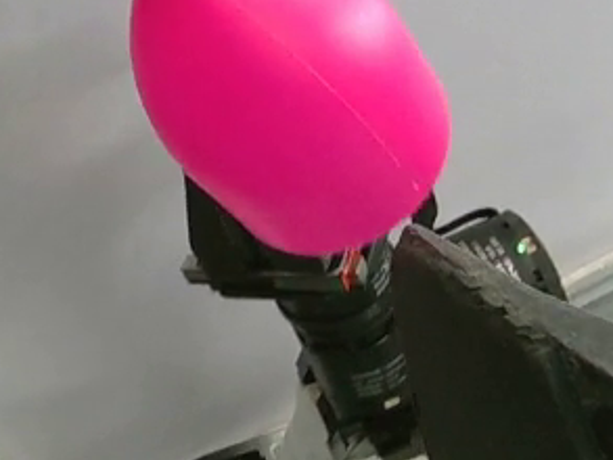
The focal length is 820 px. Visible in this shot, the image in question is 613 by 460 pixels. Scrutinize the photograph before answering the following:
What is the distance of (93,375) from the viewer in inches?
31.19

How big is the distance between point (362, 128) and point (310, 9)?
35 mm

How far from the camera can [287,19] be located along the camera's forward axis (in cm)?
19.3

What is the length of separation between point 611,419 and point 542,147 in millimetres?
658

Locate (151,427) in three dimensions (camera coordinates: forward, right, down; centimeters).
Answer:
(83.2, -15.6, 19.8)

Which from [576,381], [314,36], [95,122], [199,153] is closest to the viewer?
[576,381]

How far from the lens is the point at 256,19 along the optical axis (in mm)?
188

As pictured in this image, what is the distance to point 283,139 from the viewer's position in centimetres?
21.0

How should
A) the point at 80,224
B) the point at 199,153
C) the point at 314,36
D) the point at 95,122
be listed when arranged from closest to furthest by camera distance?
the point at 314,36
the point at 199,153
the point at 95,122
the point at 80,224

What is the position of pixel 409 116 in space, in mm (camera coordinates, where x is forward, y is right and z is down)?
(226, 27, -31)

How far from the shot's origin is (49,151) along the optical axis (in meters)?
0.666

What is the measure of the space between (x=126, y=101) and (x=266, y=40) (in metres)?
0.482

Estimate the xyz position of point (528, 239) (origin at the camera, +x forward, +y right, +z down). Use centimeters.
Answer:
(40.0, 10.0, 0.3)

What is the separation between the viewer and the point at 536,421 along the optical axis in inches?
3.81

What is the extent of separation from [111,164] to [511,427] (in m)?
0.610

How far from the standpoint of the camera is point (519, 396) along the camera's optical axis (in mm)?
101

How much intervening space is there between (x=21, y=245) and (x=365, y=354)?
16.91 inches

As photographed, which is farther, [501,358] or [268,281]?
[268,281]

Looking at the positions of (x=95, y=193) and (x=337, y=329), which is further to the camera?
(x=95, y=193)

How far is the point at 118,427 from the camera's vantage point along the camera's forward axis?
829 mm

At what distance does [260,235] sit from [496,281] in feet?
0.456

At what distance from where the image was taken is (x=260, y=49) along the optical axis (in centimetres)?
19.2
